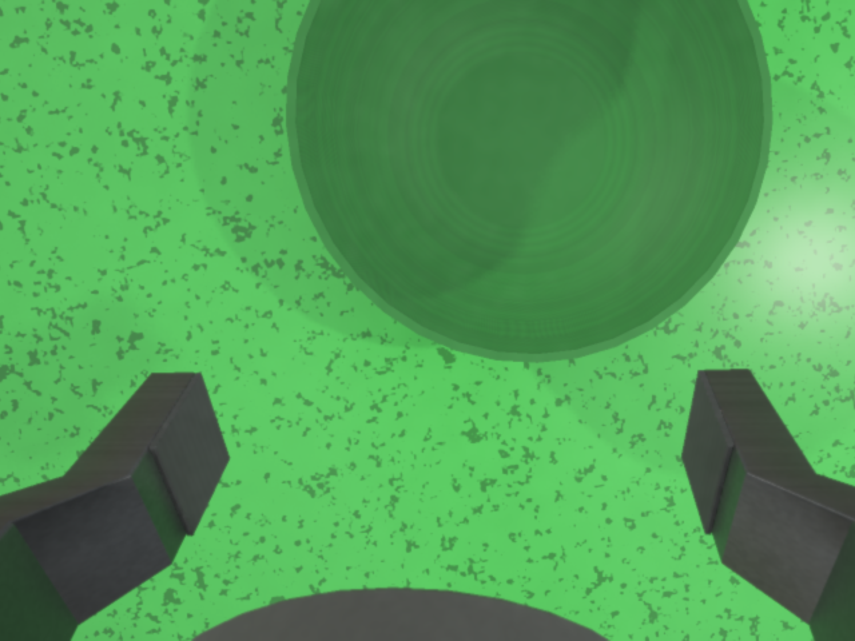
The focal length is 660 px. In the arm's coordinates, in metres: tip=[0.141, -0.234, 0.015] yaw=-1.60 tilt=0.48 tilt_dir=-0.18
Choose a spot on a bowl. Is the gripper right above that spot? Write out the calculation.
Bowl: at (529, 160)
Going straight down, the gripper lands at: (454, 331)
Error right in the picture ≈ 0.029 m
Error up in the picture ≈ 0.060 m
Picture right, in the arm's axes = (cos(yaw), sin(yaw)) = (cos(-1.60), sin(-1.60)) = (-0.029, -1.000)
Picture up, in the arm's axes = (-sin(yaw), cos(yaw)) = (1.000, -0.029)
Move = error right × picture right + error up × picture up = 0.029 × (-0.029, -1.000) + 0.060 × (1.000, -0.029) = (0.059, -0.031) m
Target = tip + move = (0.141, -0.234) + (0.059, -0.031) = (0.200, -0.265) m
Distance to move = √(0.059² + (-0.031)²) = 0.067 m
Lined up (within 0.02 m)? 0.067 ≥ 0.02, so no
